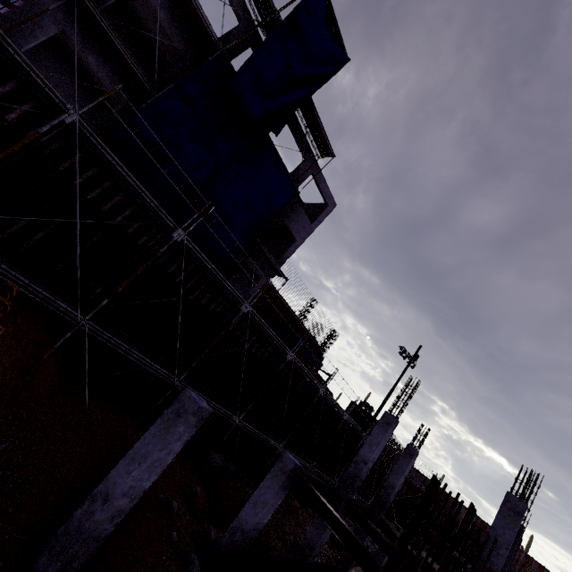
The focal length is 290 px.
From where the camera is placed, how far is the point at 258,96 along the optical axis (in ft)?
47.7

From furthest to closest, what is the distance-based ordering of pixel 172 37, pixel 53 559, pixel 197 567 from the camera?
pixel 172 37
pixel 197 567
pixel 53 559

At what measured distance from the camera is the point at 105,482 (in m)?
6.17

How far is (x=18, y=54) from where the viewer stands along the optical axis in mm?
6656

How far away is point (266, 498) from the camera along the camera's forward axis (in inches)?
361

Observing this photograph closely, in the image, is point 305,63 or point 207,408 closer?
point 207,408

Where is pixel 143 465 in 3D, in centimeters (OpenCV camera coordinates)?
(-303, 381, 608)

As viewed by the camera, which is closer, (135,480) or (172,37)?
(135,480)

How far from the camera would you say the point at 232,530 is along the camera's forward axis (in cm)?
902

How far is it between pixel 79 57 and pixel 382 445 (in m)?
23.3

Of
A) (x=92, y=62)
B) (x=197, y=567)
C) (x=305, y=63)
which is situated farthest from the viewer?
(x=305, y=63)

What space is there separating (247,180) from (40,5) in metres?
9.91

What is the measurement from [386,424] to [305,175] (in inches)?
638

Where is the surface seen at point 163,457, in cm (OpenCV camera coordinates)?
(-272, 378, 632)

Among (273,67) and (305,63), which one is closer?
(273,67)

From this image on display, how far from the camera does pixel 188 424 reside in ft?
21.4

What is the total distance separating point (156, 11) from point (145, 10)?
201 cm

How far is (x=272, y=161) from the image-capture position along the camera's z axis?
16406 millimetres

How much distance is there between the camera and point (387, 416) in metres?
13.8

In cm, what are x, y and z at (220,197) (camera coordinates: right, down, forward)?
(-345, -467, 1502)

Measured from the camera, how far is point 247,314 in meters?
14.2

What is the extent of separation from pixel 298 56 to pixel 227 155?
675 centimetres

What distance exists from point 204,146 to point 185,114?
1.46 meters
